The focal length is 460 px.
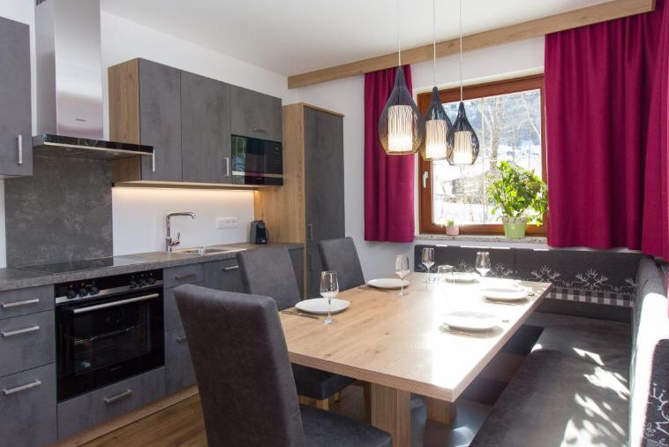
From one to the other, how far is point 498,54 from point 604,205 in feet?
4.77

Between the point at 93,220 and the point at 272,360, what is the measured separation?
2.37 metres

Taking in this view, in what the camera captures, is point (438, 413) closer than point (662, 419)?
No

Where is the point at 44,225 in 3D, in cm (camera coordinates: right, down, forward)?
(-176, 1, 271)

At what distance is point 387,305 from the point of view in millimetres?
2172

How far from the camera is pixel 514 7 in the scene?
129 inches

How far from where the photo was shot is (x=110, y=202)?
3.09m

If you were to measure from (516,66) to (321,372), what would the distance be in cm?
293

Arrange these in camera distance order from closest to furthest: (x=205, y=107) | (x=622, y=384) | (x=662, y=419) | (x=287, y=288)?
(x=662, y=419)
(x=622, y=384)
(x=287, y=288)
(x=205, y=107)

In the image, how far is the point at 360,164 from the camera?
4562 mm

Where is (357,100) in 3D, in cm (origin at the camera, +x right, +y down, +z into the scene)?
(22, -121, 454)

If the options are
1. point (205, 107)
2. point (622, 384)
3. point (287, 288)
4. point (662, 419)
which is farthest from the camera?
point (205, 107)

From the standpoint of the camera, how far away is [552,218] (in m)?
3.48

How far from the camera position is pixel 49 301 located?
2.22m

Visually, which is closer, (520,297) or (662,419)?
(662,419)

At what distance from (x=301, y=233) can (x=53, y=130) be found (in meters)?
2.07

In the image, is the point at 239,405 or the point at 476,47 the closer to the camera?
the point at 239,405

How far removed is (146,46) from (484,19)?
2544 mm

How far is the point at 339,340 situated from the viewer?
162 centimetres

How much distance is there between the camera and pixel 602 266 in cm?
321

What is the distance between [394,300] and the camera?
89.4 inches

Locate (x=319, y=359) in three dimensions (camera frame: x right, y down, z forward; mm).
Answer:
(-50, 430, 1435)

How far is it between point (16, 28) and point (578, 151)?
362cm
